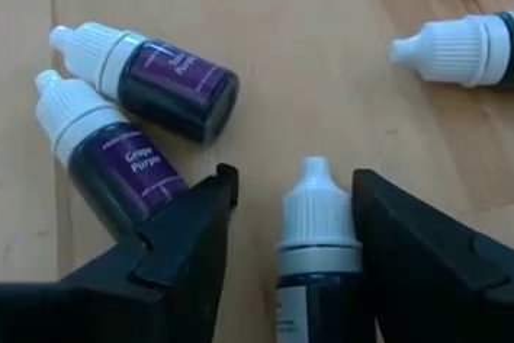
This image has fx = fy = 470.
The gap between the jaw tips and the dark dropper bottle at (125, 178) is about 3.8 cm.
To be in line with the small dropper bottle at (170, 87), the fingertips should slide 2.9 cm left.
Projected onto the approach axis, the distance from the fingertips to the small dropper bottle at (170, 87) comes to 1.0 cm.
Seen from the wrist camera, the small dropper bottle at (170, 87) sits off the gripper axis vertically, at 2.3 cm up.
